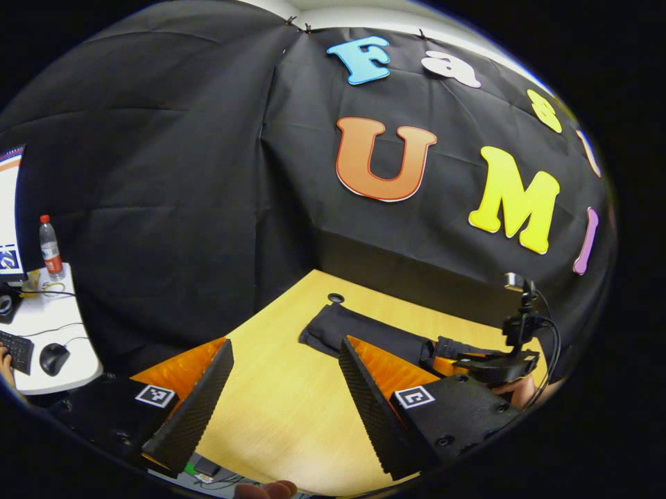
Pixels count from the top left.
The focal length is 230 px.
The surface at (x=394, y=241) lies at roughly 66.5 centimeters from the camera.
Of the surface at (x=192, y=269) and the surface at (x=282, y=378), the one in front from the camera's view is the surface at (x=282, y=378).
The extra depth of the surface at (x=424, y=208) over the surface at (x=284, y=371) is 23.4 centimeters.
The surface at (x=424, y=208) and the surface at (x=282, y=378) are 61.2 centimeters apart.
